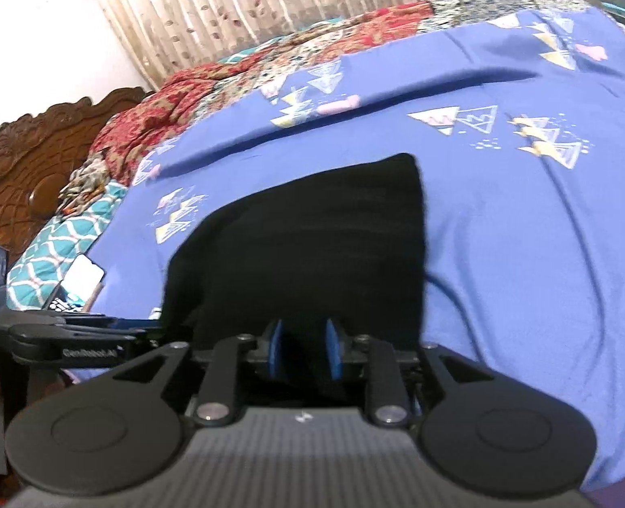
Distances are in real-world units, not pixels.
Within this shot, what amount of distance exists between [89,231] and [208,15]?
115.1 centimetres

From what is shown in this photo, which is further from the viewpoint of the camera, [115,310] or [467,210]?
[115,310]

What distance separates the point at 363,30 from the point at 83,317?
78.1 cm

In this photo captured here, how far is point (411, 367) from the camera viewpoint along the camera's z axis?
82mm

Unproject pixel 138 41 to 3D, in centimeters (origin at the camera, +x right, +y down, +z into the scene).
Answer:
(-92.4, -114.9, 110.1)

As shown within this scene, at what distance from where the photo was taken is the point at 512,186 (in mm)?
232

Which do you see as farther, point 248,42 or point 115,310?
point 248,42

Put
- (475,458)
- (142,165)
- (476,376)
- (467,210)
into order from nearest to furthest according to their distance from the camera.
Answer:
(475,458) → (476,376) → (467,210) → (142,165)

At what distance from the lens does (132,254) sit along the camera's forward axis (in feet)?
1.61

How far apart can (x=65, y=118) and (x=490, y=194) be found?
56.38 inches

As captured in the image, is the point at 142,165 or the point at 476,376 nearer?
the point at 476,376

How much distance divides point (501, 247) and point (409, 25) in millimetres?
576

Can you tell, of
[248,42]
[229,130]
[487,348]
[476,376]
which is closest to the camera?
[476,376]

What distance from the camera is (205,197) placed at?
0.52 m

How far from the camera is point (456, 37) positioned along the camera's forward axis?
0.42 metres

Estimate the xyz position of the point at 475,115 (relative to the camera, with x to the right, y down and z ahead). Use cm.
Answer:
(23.3, -19.5, 34.7)

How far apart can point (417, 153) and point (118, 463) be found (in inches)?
14.91

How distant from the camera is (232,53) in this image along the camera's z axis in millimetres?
1211

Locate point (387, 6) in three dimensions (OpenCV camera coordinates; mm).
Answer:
(325, -1019, 897)

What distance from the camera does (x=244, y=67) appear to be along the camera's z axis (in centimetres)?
100.6

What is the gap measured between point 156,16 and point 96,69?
16.91 inches

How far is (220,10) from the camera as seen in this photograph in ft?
3.34

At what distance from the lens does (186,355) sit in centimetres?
7.9
